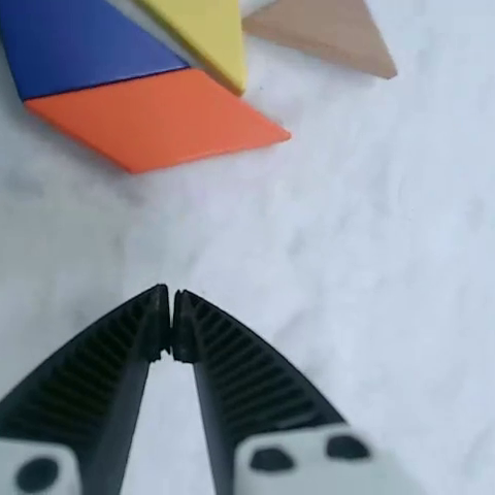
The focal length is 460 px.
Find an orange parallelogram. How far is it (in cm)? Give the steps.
Location: (162, 121)
Edge pixels: (149, 77), (167, 166)
Size in the image = √((167 − 149)² + (166 − 77)²) = 91 px
Actual size ≈ 2.5 cm
Depth = focal length × actual size / size in the image = 460 × 2.5 / 91 = 12.6 cm
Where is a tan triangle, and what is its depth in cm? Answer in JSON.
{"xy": [336, 31], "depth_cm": 13.4}
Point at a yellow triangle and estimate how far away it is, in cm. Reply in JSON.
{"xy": [205, 25], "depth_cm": 13.0}
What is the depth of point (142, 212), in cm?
14.0
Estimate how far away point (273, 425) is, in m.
0.085
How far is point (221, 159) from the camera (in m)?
0.141
